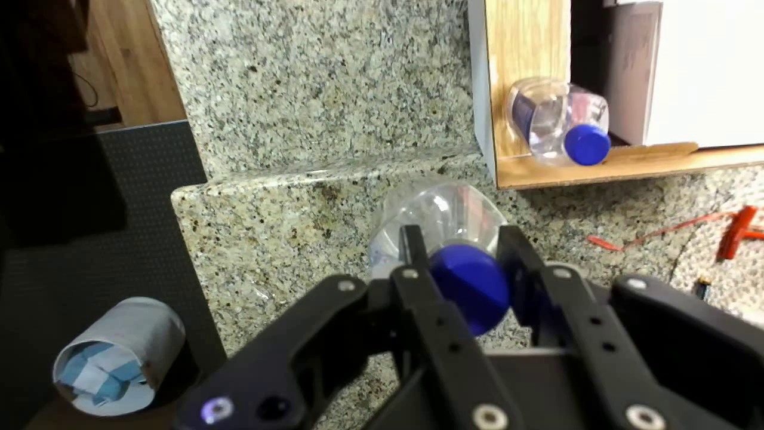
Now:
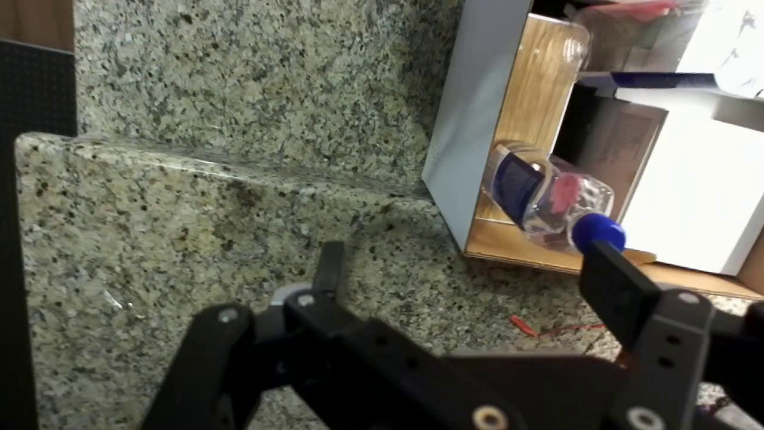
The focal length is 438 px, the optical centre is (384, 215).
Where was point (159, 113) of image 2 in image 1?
[255, 147]
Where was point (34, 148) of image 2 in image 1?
[183, 198]
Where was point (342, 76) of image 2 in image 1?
[380, 70]
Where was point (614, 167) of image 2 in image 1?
[634, 70]
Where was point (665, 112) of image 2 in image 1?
[660, 4]
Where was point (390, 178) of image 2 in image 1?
[447, 142]
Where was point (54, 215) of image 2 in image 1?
[207, 242]
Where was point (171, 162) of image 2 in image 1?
[269, 182]
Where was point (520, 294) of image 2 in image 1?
[591, 214]
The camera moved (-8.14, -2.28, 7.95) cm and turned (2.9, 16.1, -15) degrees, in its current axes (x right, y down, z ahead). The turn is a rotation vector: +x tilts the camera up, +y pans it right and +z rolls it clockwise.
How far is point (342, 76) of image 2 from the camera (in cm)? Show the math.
Match in image 1: (380, 70)
Lens distortion: small
Without the rotation = (380, 70) rotated by (-2.9, -16.1, 15) degrees = (292, 78)
Parallax in x = 292 − 342 = -50 px
Pixels from centre = 292 − 384 = -92 px
Depth = (focal length × move right − pixels from centre × move ahead) ÷ parallax = (438 × (-8.14) − (-92) × 7.95) ÷ (-50) = (-3565.32 − (-731.4)) ÷ (-50) = -2833.92 ÷ (-50) = 56.7 cm
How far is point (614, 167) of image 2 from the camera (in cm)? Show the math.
Match in image 1: (634, 70)
Lens distortion: small
Without the rotation = (634, 70) rotated by (-2.9, -16.1, 15) degrees = (511, 155)
Parallax in x = 511 − 614 = -103 px
Pixels from centre = 511 − 384 = 127 px
Depth = (focal length × move right − pixels from centre × move ahead) ÷ parallax = (438 × (-8.14) − 127 × 7.95) ÷ (-103) = (-3565.32 − 1009.65) ÷ (-103) = -4574.97 ÷ (-103) = 44.4 cm
